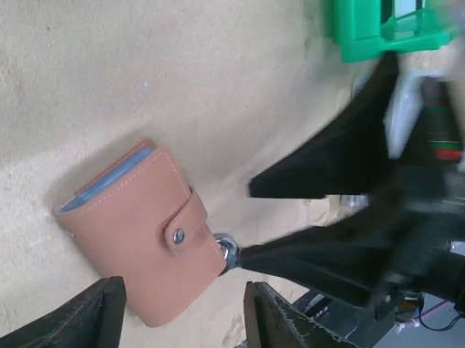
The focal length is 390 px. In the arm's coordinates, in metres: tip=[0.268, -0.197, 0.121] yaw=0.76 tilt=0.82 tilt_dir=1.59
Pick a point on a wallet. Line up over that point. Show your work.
Wallet: pixel (132, 216)
Going straight down, the gripper lands at: (94, 229)
Error right in the picture ≈ 0.023 m
Error up in the picture ≈ 0.005 m
Picture right, in the arm's axes = (cos(yaw), sin(yaw)) = (cos(0.76), sin(0.76)) = (0.725, 0.689)
Picture up, in the arm's axes = (-sin(yaw), cos(yaw)) = (-0.689, 0.725)
Move = error right · picture right + error up · picture up = 0.023 · (0.725, 0.689) + 0.005 · (-0.689, 0.725) = (0.013, 0.019) m
Goal = tip + move = (0.268, -0.197) + (0.013, 0.019) = (0.281, -0.178) m
Length of the move = √(0.013² + 0.019²) = 0.023 m
Lined up to begin with (within 0.02 m)? 0.023 ≥ 0.02, so no
